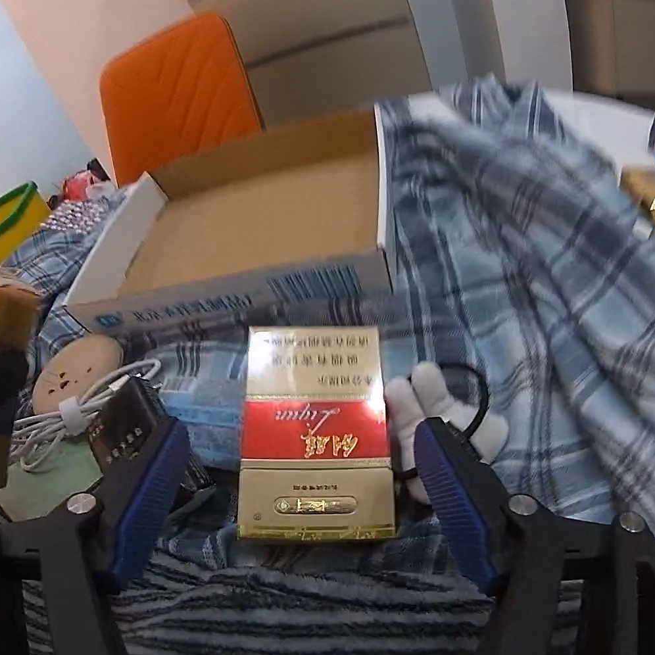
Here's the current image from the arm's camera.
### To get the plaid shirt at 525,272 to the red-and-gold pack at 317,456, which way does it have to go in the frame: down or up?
Down

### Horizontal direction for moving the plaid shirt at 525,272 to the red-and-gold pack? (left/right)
Left

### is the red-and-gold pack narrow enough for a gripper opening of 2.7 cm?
No

